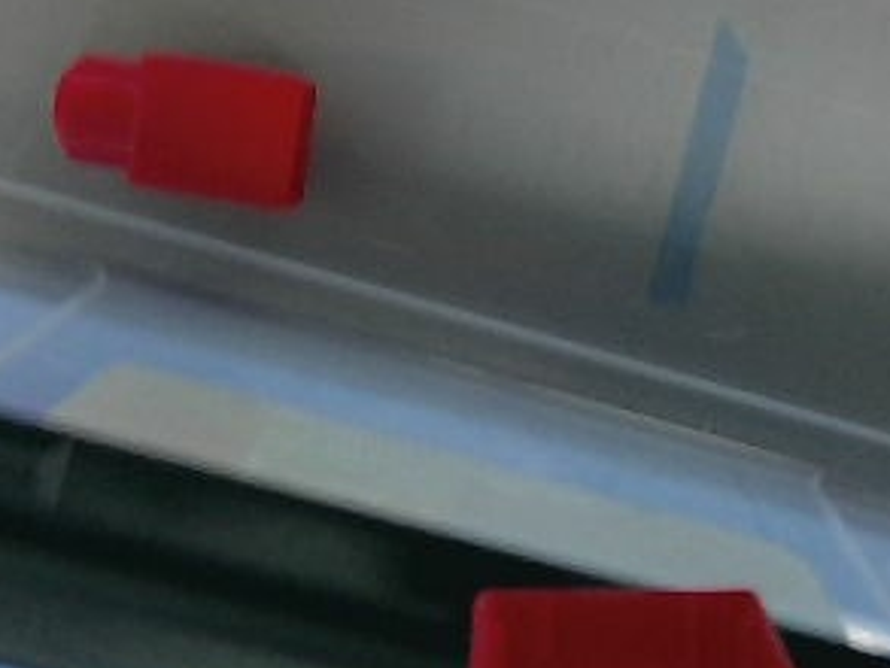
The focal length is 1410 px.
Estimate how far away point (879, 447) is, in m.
0.37
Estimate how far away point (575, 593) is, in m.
0.16
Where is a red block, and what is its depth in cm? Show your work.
Pixel: (195, 129)
Opposite edges: (57, 106), (309, 144)
Size in pixels = √((309 - 57)² + (144 - 106)²) = 255 px
Real size ≈ 5.9 cm
Depth = focal length · real size / size in pixels = 1410 · 5.9 / 255 = 32.6 cm
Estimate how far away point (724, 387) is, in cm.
36.9
